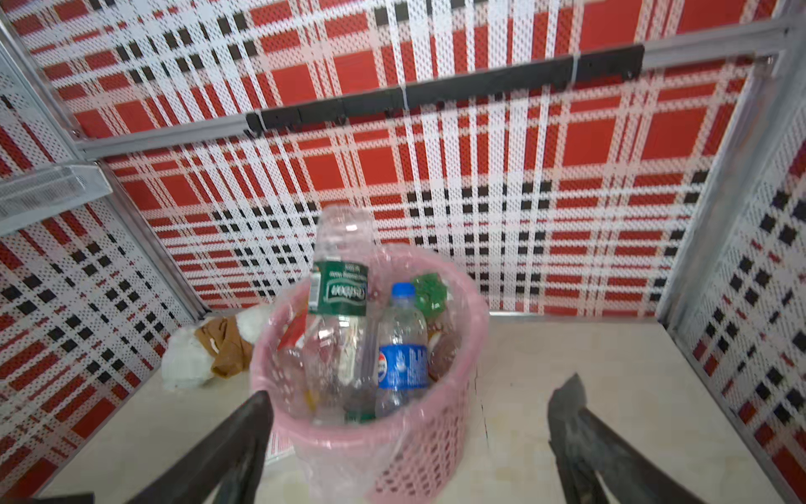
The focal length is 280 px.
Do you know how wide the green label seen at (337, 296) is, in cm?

6.0 cm

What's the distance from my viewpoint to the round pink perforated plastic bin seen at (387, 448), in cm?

22.3 cm

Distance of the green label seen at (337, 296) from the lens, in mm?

297 mm

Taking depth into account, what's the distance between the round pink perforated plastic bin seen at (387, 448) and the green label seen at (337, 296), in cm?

13.8 cm

